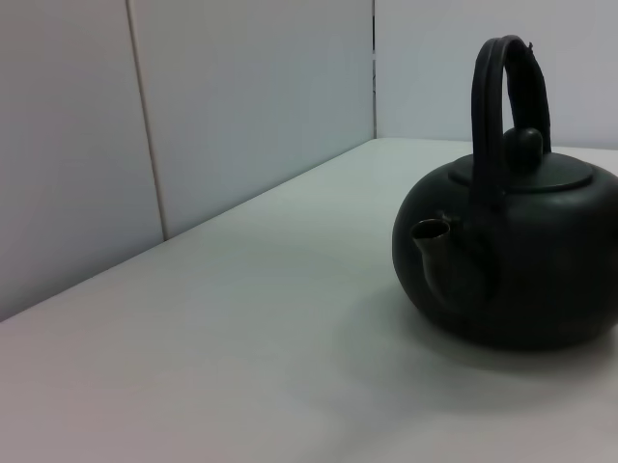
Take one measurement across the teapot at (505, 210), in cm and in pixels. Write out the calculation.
True size ≈ 15.8 cm
Opposite edges: (505, 37), (505, 347)
Size in pixels = 347 - 37 = 310 px
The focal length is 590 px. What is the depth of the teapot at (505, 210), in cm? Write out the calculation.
Distance from the camera = focal length · true size / size in pixels = 590 · 15.8 / 310 = 30.1 cm
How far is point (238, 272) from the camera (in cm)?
43.1
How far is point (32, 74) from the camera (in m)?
0.38
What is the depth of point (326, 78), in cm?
68.3
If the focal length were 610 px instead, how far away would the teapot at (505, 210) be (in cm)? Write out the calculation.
Distance from the camera = focal length · true size / size in pixels = 610 · 15.8 / 310 = 31.1 cm
